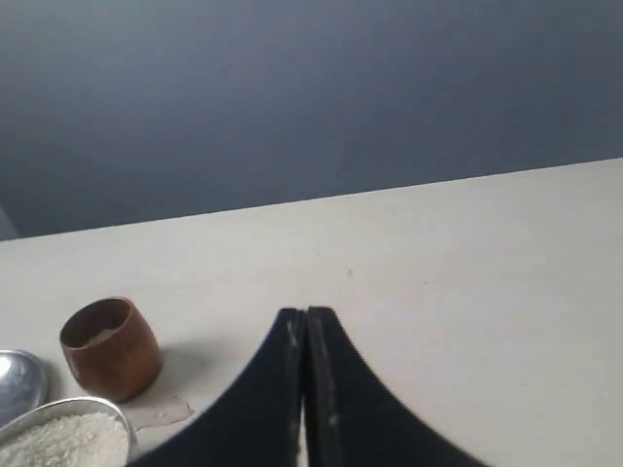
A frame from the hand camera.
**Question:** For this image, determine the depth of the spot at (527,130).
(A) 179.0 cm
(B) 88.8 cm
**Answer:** B

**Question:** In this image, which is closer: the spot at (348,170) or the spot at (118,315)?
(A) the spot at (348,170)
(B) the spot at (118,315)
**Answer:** B

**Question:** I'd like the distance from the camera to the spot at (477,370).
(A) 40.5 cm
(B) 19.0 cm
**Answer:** A

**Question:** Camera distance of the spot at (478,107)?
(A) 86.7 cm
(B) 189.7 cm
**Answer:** A

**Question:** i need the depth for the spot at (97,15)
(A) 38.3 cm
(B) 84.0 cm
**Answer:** B

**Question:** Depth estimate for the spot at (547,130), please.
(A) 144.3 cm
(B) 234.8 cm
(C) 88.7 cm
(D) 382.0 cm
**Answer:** C

